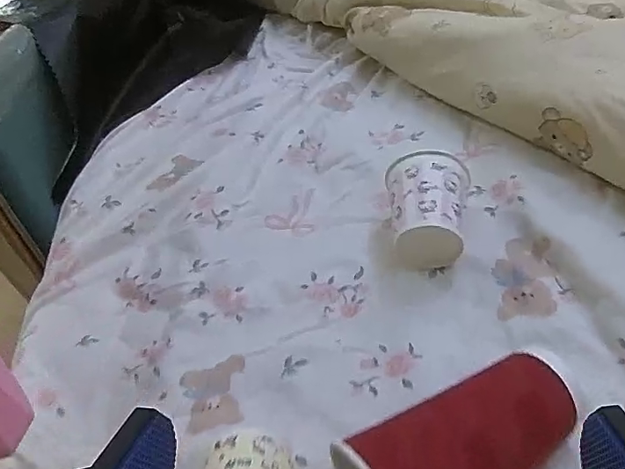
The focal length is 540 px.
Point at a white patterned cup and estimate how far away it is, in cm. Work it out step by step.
Pixel: (425, 185)
Opposite edges: (423, 150), (439, 266)
Size in pixels = sqrt((439 - 423)^2 + (266 - 150)^2) = 117 px
True size: about 9.1 cm
Distance from the camera = focal length * true size / size in pixels = 540 * 9.1 / 117 = 42.0 cm
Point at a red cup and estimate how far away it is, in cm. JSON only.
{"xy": [440, 467], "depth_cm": 24.1}
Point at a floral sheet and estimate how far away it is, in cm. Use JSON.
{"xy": [221, 284], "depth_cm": 44.6}
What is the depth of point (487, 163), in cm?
48.2
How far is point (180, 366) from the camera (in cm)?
39.7
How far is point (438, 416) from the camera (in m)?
0.264
